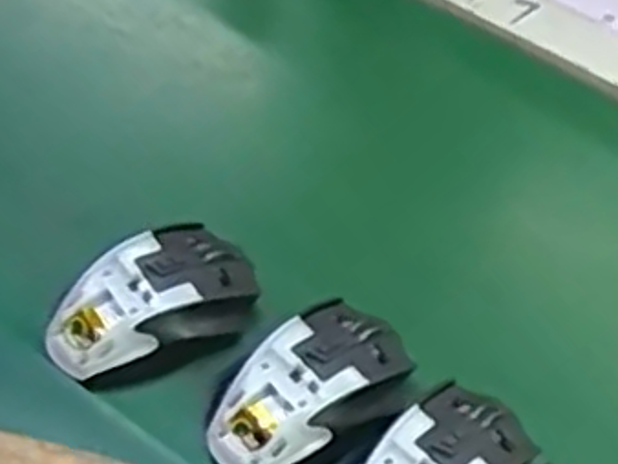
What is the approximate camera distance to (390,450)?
516 millimetres

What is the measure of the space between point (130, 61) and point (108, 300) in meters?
0.23

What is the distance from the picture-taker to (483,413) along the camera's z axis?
54.6 cm

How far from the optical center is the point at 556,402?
0.84 metres

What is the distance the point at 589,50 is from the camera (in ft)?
2.53

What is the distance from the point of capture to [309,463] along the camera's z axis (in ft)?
1.76

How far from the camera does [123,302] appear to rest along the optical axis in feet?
1.86

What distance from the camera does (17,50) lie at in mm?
716

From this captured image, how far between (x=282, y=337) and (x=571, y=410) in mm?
367

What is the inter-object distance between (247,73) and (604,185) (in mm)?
283

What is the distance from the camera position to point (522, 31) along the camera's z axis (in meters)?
0.78

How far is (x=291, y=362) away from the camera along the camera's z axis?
0.55 metres

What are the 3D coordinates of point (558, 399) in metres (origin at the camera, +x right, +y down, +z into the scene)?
(0.195, 0.131, 0.843)

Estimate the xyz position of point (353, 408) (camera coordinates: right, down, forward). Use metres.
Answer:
(0.022, 0.088, 0.537)

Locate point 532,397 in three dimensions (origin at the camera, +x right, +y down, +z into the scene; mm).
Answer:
(178, 132, 856)
